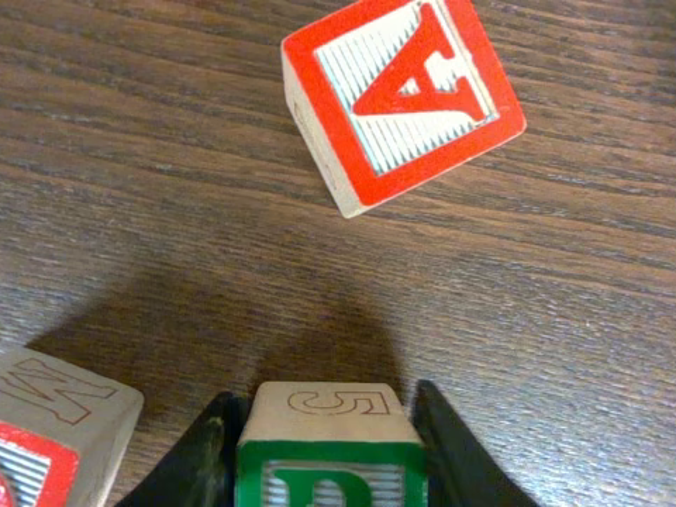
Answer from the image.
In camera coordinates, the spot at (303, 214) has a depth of 10 centimetres.
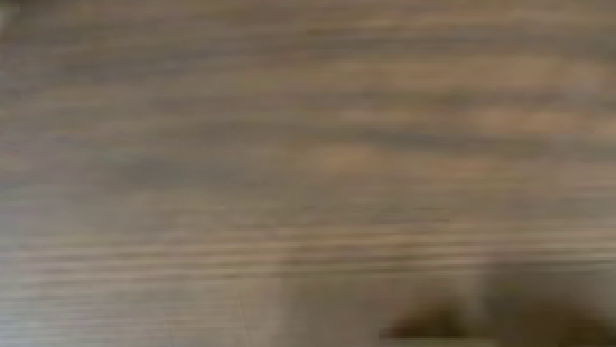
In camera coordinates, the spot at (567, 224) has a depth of 16 centimetres.
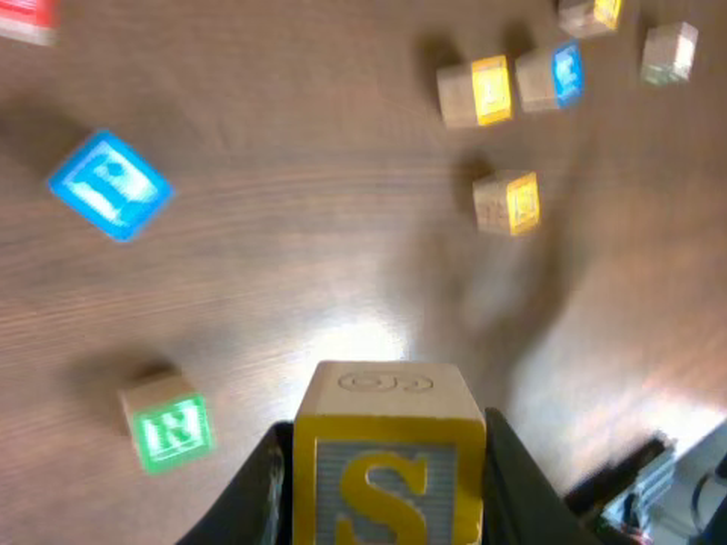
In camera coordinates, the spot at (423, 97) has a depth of 30 centimetres.
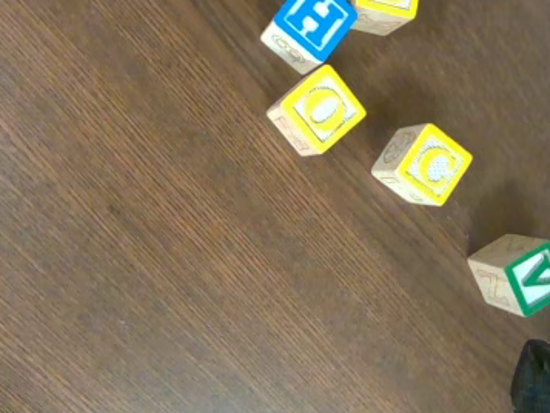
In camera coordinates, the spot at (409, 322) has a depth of 28 centimetres.
